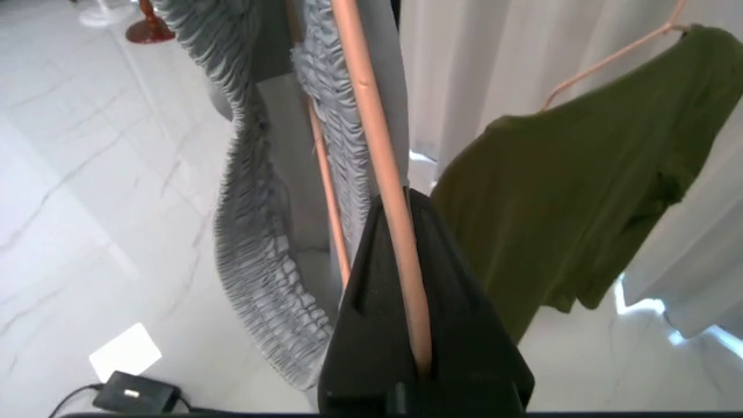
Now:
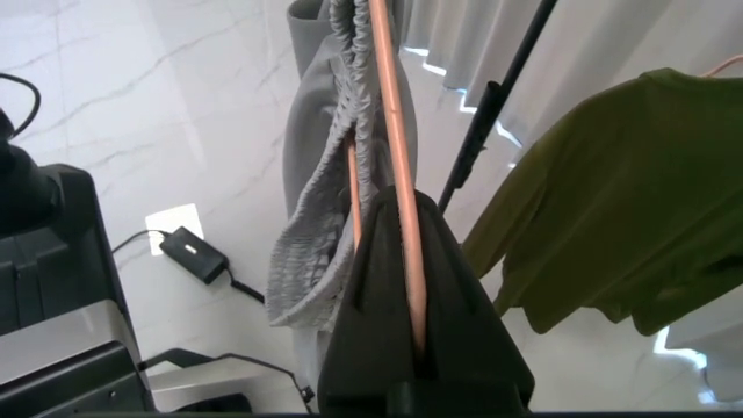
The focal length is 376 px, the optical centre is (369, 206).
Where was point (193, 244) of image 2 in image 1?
[133, 386]
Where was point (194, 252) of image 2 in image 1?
[136, 395]
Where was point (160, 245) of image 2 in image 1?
[94, 402]
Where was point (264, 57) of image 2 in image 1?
[160, 158]
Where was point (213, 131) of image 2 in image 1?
[125, 253]
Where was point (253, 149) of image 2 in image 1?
[174, 256]
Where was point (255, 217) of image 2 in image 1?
[197, 328]
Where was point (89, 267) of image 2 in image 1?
out of view
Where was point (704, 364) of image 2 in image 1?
[662, 307]
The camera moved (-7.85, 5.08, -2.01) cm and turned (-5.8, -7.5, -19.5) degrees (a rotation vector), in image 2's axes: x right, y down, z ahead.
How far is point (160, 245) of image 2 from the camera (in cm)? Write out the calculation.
Match in image 1: (94, 402)
Lens distortion: too large to triangulate
Depth by eye ≈ 118.0 cm
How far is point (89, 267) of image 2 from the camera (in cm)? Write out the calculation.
Match in image 1: out of view, so can't triangulate
Depth by eye ≈ 42.5 cm
